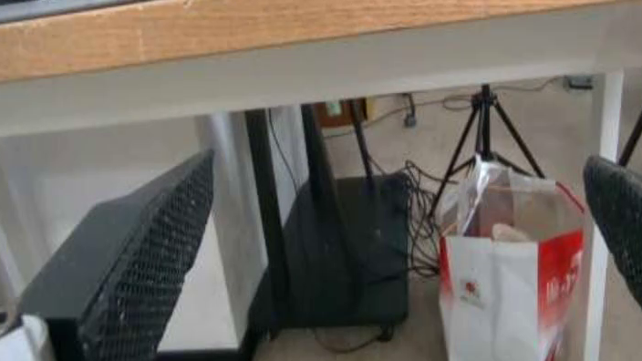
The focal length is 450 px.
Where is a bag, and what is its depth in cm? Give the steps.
Pixel: (512, 265)
Edge pixels: (440, 262), (570, 298)
Apparent size = √((570 − 440)² + (298 − 262)²) = 135 px
Physical size ≈ 27.1 cm
Depth = focal length × physical size / apparent size = 450 × 27.1 / 135 = 90.3 cm
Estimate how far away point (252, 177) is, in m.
1.234
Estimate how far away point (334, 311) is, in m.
1.151
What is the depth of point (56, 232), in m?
1.056
